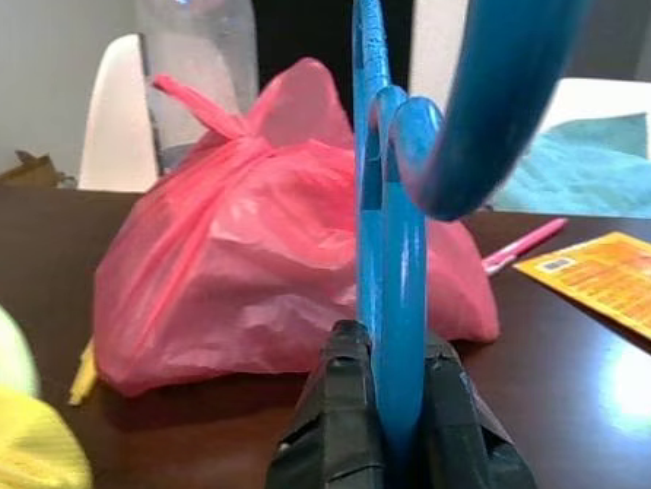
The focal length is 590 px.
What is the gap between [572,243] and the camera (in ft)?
1.49

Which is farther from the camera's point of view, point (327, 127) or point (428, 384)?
point (327, 127)

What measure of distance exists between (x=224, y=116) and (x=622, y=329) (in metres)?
0.26

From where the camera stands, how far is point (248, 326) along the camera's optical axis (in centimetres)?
27.1

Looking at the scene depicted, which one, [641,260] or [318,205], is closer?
[318,205]

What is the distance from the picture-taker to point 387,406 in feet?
0.25

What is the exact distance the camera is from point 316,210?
0.28 metres

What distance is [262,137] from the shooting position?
31.5cm

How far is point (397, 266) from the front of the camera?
3.03 inches

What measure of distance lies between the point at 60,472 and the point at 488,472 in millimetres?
114

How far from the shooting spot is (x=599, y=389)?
30.0cm

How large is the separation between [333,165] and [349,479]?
24.2 cm

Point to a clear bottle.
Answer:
(190, 32)

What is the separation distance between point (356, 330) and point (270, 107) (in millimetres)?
242

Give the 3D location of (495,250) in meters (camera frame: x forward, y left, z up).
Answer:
(0.444, -0.127, -0.004)

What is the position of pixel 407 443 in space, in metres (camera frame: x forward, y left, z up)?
(0.076, -0.011, -0.026)

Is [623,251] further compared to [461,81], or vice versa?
[623,251]

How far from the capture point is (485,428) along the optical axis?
0.241 ft
